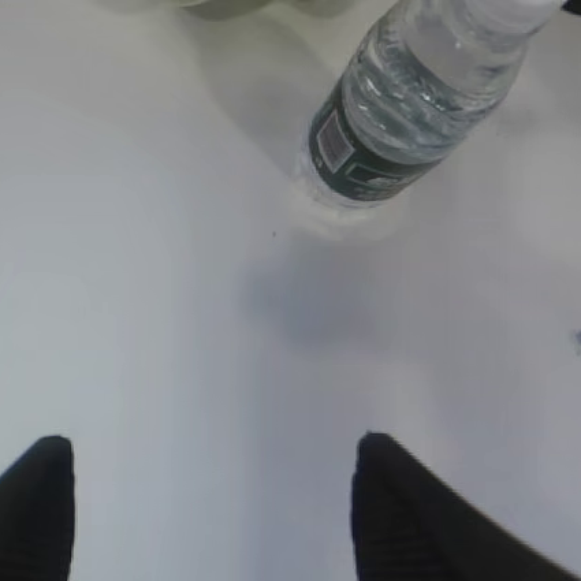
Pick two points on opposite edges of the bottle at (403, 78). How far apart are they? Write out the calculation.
Real span: about 5.7 cm
Edge pixels: (357, 49), (478, 125)
Span in pixels = sqrt((478 - 357)^2 + (125 - 49)^2) = 143 px
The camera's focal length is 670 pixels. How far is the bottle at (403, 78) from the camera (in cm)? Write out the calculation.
Distance from the camera = focal length * real span / span in pixels = 670 * 5.7 / 143 = 26.7 cm
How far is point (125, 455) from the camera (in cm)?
33.4
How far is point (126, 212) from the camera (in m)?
0.354
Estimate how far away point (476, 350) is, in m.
0.365
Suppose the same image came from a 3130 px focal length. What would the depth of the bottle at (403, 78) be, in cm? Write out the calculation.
Distance from the camera = focal length * real span / span in pixels = 3130 * 5.7 / 143 = 124.8 cm
